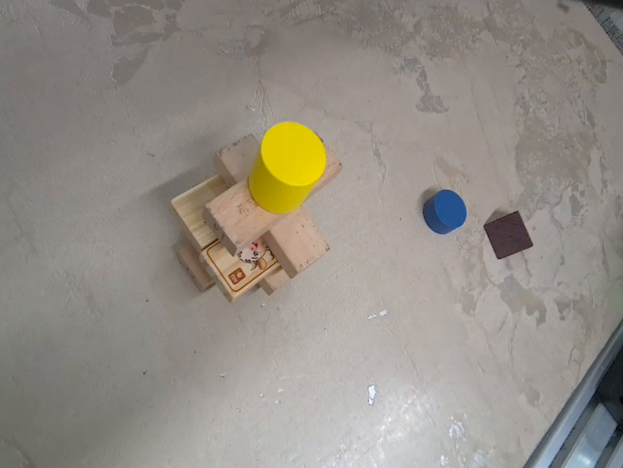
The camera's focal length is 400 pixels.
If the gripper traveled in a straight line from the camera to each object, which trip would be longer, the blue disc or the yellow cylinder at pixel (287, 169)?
the blue disc
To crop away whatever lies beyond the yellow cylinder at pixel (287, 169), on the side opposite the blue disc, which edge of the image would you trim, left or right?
left
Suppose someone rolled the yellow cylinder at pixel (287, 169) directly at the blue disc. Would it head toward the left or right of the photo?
right
